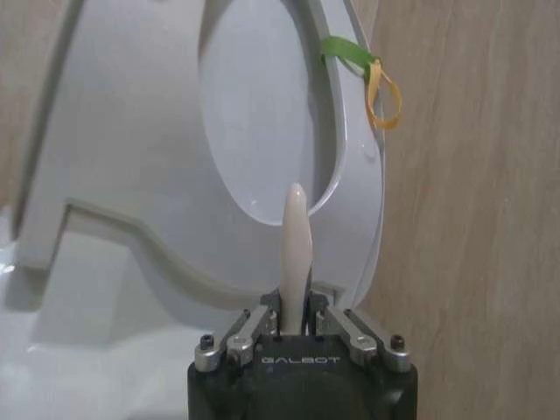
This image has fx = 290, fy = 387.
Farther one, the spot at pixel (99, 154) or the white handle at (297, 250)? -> The spot at pixel (99, 154) is further.
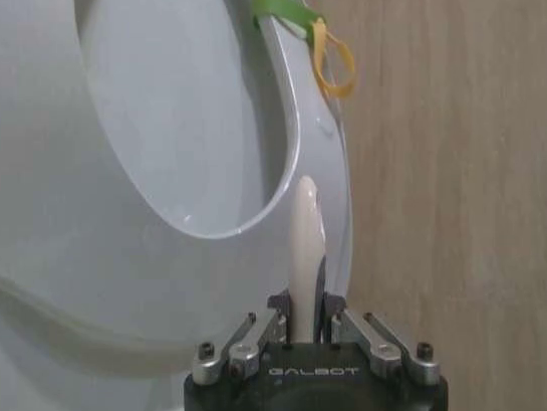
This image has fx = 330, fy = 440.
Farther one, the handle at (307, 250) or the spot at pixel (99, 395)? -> The spot at pixel (99, 395) is further.
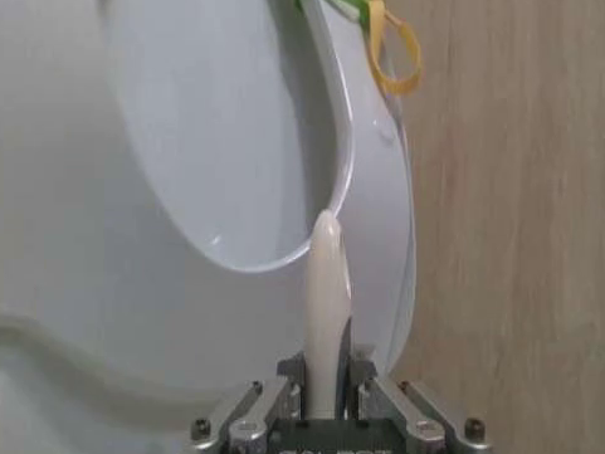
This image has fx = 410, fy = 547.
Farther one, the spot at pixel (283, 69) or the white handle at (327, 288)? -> The spot at pixel (283, 69) is further.
